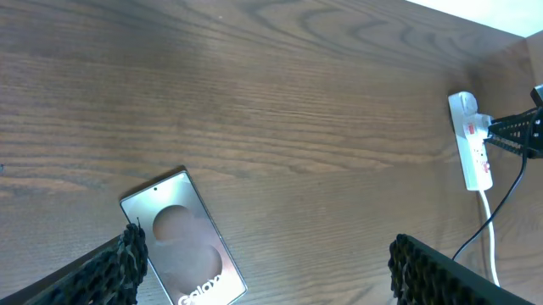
Relative to the TCP, is the phone at (191, 262) off to the right? (Y/N) N
How far ahead along the tool axis is the phone at (191, 262) from the TCP? 151 millimeters
